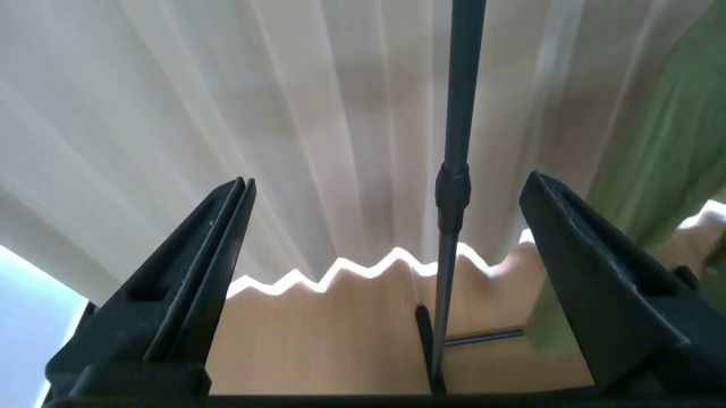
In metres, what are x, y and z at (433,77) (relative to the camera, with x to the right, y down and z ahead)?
(0.140, -0.232, 0.674)

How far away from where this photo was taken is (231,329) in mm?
1126

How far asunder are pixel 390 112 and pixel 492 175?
308 millimetres

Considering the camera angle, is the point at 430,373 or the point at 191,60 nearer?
the point at 191,60

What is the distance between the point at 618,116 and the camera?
765 millimetres

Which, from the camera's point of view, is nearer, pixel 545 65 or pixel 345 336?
pixel 545 65

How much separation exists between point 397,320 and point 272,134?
0.622m

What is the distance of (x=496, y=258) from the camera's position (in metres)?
1.089

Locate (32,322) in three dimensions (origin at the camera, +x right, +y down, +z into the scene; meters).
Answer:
(-0.927, 0.337, 1.055)

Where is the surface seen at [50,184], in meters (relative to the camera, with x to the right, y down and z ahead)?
(-0.673, -0.045, 0.810)

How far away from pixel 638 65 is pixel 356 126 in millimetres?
539

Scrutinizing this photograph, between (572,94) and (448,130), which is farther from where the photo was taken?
(572,94)

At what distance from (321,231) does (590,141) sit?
674 millimetres

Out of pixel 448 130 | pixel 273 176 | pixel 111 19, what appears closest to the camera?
pixel 448 130

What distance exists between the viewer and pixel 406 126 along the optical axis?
0.753 meters

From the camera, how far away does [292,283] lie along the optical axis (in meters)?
1.176

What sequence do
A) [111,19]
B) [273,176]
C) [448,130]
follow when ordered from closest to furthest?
[448,130], [111,19], [273,176]

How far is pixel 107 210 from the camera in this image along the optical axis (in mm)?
884

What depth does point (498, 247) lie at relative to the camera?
3.526 feet

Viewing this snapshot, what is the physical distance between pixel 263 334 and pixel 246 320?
8.0 centimetres

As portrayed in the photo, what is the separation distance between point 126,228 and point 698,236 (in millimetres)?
1541

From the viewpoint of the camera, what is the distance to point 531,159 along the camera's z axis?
2.747 feet

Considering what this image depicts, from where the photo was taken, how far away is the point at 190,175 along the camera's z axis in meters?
0.813
